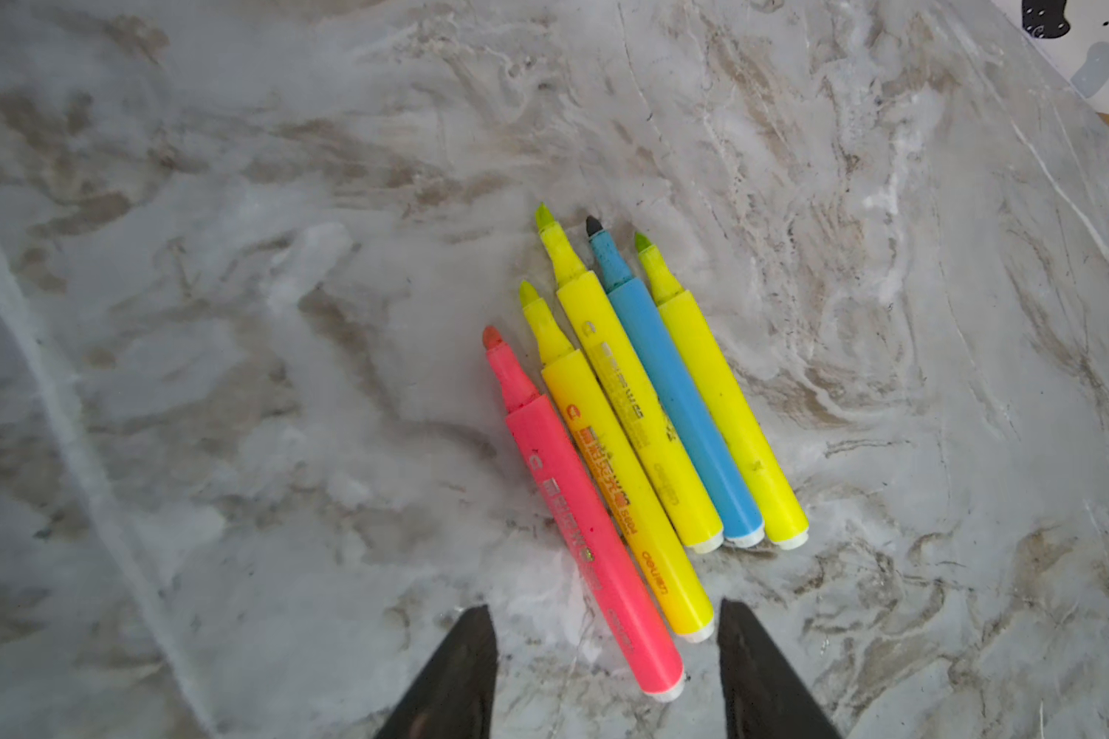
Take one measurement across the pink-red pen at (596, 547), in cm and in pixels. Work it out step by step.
Actual size ~ 12.1 cm
Opposite edges: (486, 329), (673, 698)
Apparent size = sqrt((673 - 486)**2 + (698 - 329)**2) = 414 px
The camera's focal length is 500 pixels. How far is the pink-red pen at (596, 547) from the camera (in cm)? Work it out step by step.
Distance = focal length * actual size / apparent size = 500 * 12.1 / 414 = 14.6 cm
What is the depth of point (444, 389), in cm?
15.6
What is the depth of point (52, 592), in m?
0.11
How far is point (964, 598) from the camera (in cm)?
23.3
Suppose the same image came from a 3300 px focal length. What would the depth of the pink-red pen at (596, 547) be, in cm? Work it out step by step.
Distance = focal length * actual size / apparent size = 3300 * 12.1 / 414 = 96.4 cm
